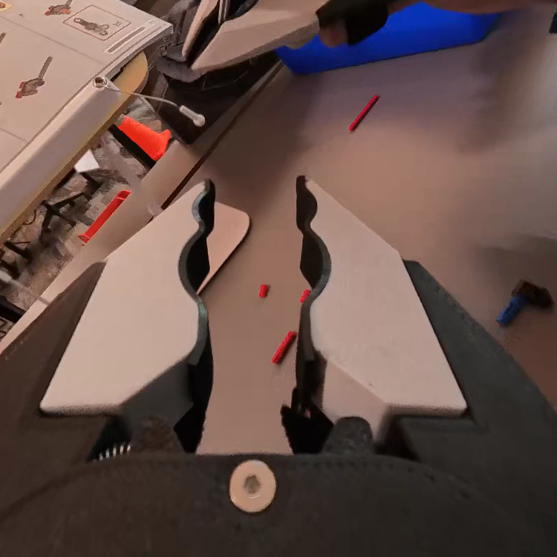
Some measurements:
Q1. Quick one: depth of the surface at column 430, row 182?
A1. Roughly 27.0 centimeters.

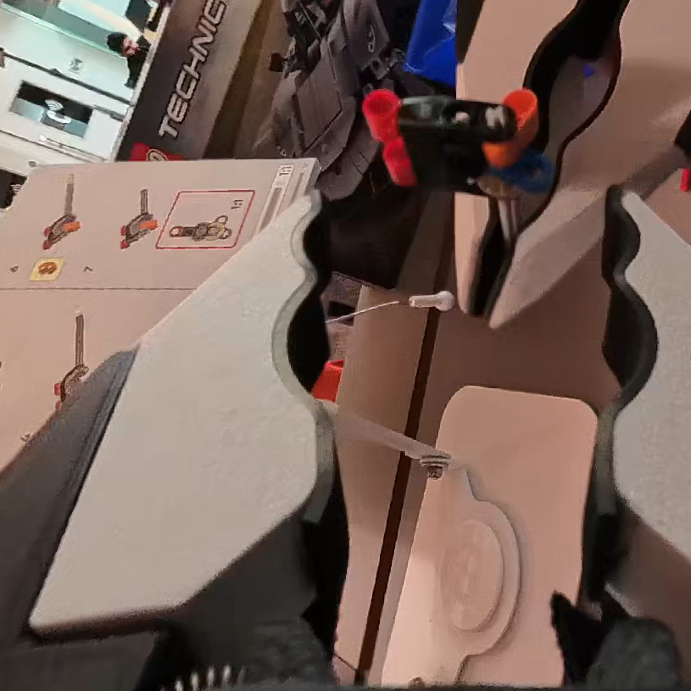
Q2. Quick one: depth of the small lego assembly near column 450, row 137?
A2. Roughly 13.1 centimeters.

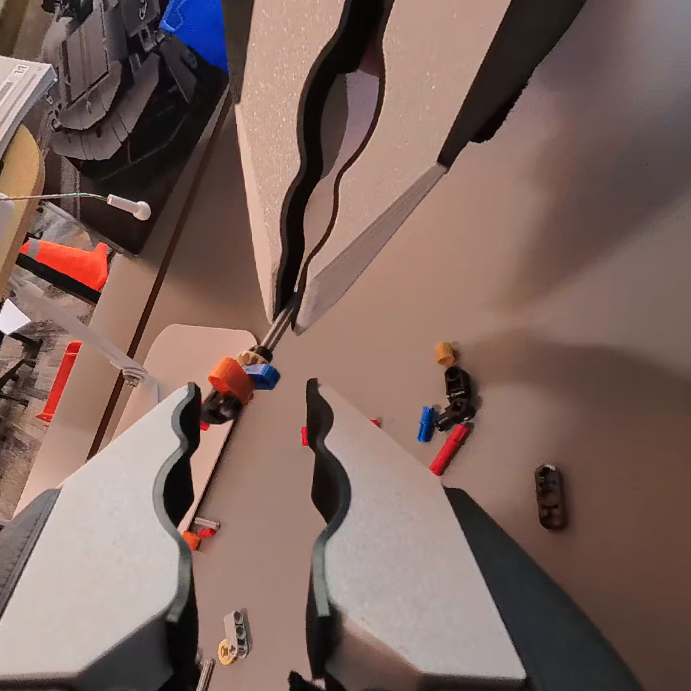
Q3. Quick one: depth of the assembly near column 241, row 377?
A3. Roughly 14.4 centimeters.

